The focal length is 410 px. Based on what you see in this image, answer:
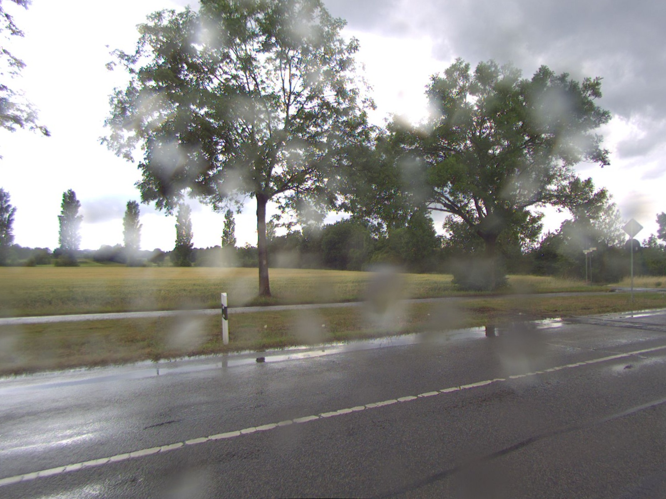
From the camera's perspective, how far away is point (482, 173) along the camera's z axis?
21404 mm

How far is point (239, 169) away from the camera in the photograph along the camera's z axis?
11.9m

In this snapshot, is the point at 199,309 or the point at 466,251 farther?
the point at 466,251

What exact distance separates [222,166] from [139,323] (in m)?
4.57

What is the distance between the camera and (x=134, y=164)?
1404cm

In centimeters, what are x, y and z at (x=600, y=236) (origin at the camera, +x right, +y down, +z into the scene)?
(3971, -189, 6172)

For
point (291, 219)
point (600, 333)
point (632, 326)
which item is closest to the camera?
point (600, 333)

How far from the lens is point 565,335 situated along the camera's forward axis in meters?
8.39

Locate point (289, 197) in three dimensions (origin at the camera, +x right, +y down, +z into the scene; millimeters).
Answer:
(-2028, -2301, 18943)

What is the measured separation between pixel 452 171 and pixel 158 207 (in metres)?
13.2

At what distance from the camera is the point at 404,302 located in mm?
14620

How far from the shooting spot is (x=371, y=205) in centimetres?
2292

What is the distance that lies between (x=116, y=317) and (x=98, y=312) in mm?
3090

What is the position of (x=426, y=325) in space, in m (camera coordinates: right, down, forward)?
(2.20, 1.72, 9.69)

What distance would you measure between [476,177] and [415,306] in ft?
35.5

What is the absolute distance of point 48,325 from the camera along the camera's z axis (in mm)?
9013

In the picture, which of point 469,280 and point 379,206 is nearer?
point 379,206

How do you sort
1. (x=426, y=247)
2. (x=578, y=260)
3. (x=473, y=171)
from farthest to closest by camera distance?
(x=426, y=247) → (x=578, y=260) → (x=473, y=171)

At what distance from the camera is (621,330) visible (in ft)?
29.1

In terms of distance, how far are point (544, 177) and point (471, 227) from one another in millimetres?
6518

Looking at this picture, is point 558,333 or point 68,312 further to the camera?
point 68,312

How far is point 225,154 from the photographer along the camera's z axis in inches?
458

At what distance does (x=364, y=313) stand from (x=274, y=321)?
2844 mm
